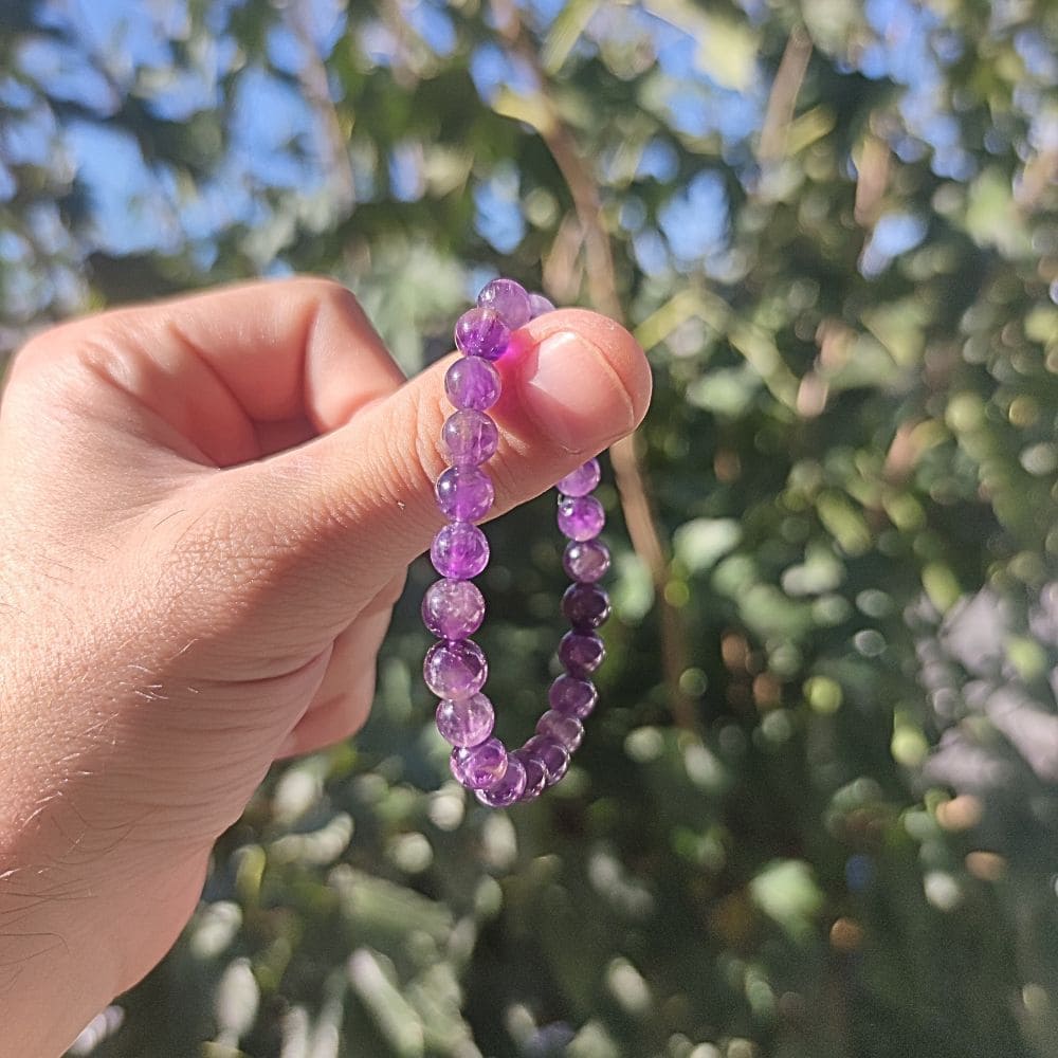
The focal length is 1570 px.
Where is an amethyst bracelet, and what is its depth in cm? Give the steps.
Position in the image: (469, 559)
Endpoints: (490, 284), (515, 800)
Size in the image = √((515 − 490)² + (800 − 284)²) = 517 px
True size ≈ 6.5 cm
Distance from the camera = focal length × true size / size in the image = 1570 × 6.5 / 517 = 19.7 cm
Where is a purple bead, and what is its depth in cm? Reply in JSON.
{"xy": [455, 669], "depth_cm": 19.6}
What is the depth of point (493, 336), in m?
0.186
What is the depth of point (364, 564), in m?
0.193
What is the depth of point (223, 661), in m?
0.195
